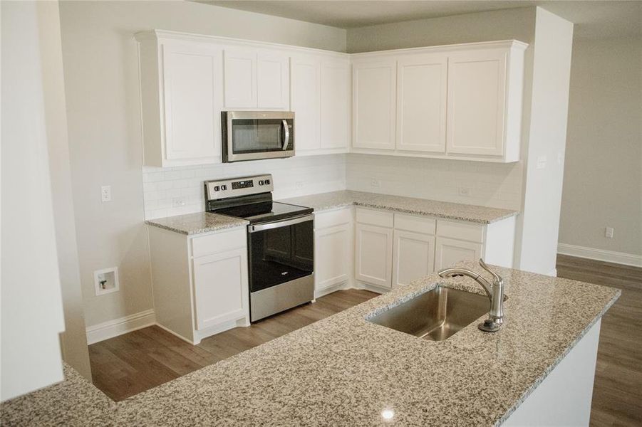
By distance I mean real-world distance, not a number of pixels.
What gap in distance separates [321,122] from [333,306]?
1.73 meters

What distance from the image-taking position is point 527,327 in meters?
1.96

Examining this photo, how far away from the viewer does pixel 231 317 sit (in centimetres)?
398

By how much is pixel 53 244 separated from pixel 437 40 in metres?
4.79

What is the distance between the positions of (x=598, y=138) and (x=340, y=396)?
568cm

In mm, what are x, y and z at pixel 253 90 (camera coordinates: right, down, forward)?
(-552, -1009, 4219)

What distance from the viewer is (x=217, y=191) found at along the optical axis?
4359mm

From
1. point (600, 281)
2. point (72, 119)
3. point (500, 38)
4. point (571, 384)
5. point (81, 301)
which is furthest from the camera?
point (600, 281)

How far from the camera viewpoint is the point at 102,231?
150 inches

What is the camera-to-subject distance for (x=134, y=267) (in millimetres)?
4031

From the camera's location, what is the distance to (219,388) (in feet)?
4.99

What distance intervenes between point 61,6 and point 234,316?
2470 millimetres

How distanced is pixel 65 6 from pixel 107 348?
238 cm

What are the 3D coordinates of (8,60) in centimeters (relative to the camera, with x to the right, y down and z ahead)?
(-23, -11, 39)

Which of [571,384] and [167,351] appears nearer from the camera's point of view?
[571,384]

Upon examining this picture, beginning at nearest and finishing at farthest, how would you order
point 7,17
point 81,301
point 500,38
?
point 7,17
point 81,301
point 500,38

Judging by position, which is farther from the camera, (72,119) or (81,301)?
(72,119)

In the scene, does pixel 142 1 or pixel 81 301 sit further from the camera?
pixel 142 1

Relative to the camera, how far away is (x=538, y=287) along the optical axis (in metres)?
2.41

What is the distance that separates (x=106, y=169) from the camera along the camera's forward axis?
3.76 m

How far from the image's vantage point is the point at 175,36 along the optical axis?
12.0 ft

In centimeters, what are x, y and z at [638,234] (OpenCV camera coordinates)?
(362, 24, 588)

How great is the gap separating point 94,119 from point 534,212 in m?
3.75
